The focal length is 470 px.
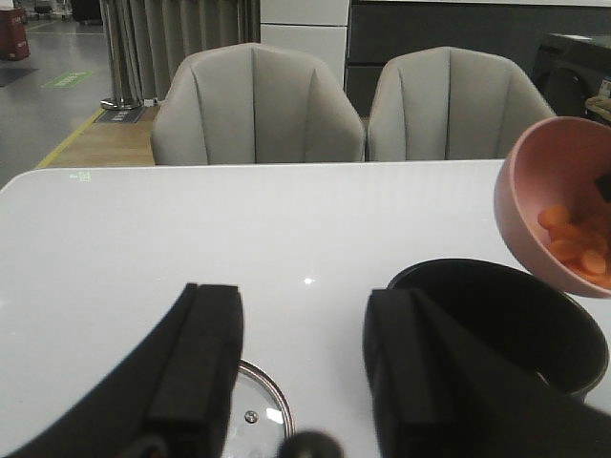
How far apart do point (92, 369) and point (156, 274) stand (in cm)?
15.3

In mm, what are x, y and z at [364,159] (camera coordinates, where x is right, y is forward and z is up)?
(138, 1118, 115)

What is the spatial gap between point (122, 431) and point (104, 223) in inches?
26.40

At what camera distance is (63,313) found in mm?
507

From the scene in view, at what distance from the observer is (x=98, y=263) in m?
0.591

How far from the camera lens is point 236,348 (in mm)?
101

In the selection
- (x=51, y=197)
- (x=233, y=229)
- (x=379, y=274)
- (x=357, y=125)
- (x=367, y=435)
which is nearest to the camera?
(x=367, y=435)

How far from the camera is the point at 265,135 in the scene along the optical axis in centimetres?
116.6

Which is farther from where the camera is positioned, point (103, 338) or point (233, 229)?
point (233, 229)

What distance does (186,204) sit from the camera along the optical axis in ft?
2.426

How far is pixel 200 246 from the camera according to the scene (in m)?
0.634

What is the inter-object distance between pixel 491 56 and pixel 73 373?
3.817ft

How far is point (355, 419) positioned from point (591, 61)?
203.8 centimetres

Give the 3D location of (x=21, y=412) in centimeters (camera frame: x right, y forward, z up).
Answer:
(-23.9, 39.4, -17.2)

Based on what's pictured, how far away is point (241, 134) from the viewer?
3.772ft

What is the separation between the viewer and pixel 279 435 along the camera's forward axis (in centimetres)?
38.2

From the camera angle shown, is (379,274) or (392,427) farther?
(379,274)

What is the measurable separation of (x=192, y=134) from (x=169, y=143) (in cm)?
6.9

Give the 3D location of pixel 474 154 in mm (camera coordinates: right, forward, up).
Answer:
(435, 1219, 139)

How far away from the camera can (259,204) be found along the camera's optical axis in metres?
0.748

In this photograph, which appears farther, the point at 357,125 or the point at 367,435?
the point at 357,125

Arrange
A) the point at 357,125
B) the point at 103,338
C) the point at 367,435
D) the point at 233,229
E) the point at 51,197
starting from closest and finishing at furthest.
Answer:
the point at 367,435 → the point at 103,338 → the point at 233,229 → the point at 51,197 → the point at 357,125

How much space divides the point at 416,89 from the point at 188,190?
0.669 meters
